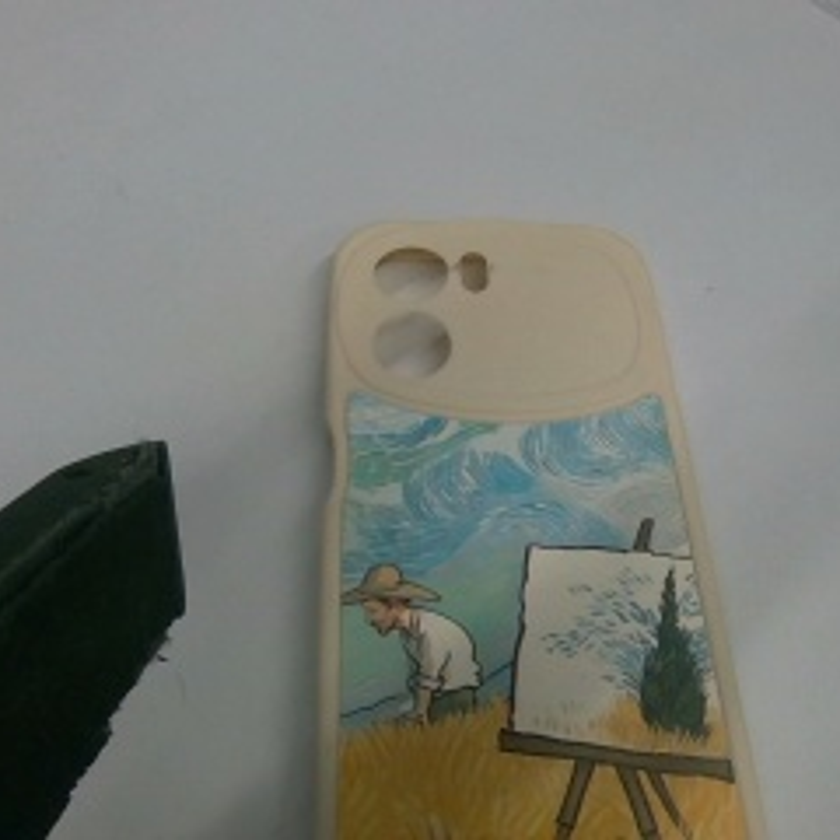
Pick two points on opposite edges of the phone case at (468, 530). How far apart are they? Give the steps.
Actual size ≈ 8.0 cm
Edge pixels: (327, 530), (701, 530)
Apparent size = 701 − 327 = 374 px
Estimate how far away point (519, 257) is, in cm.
19.5
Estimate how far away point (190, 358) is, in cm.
18.2
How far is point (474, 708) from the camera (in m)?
0.140
